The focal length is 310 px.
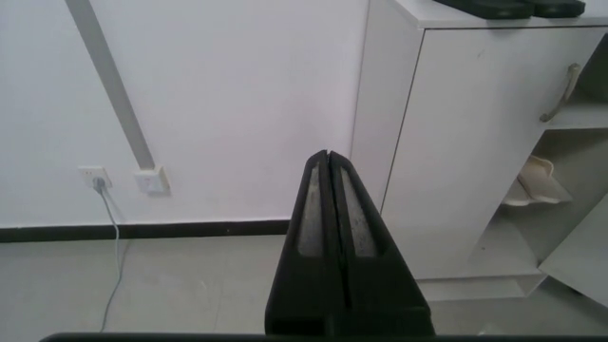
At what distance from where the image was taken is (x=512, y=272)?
0.91m

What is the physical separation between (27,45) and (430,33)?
853 mm

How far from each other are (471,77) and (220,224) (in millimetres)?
904

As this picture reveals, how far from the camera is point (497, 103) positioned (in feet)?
1.67

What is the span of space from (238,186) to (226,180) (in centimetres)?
4.7

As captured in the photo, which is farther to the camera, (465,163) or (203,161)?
(203,161)

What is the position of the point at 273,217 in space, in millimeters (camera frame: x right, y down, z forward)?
(-99, 153, 1118)

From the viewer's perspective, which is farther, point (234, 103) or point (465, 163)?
point (234, 103)

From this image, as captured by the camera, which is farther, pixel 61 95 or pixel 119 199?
pixel 119 199

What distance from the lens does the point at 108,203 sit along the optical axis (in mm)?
1027

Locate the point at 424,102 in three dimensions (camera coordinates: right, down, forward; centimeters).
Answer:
(20.0, -11.8, 49.4)

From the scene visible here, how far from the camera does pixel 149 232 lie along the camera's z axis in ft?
3.65

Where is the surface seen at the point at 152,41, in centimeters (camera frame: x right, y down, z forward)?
(-34.0, -30.8, 70.4)

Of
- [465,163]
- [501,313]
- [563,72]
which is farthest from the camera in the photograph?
[501,313]

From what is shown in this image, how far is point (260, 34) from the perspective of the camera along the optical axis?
71.1 cm

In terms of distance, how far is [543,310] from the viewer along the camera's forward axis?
985 millimetres

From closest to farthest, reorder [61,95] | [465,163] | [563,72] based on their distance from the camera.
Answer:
[563,72], [465,163], [61,95]

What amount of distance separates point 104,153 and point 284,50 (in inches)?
23.72

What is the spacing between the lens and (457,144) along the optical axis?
56.2cm

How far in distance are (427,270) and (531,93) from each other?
1.775 ft

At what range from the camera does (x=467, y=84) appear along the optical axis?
47.9cm

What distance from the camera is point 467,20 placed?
1.353ft

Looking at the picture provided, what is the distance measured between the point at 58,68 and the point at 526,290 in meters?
1.49
